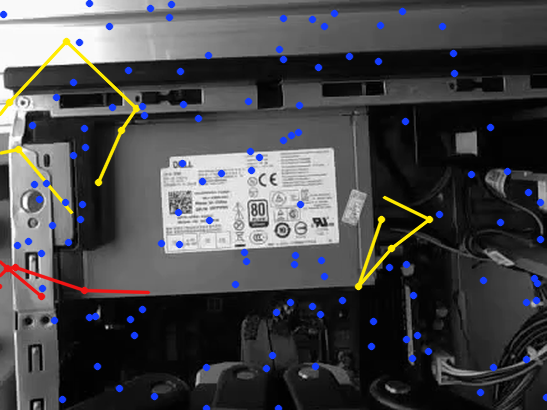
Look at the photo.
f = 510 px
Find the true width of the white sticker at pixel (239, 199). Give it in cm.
4.1 centimeters

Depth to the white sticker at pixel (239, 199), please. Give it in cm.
22.1 centimeters

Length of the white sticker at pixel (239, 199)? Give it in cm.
7.7 centimeters

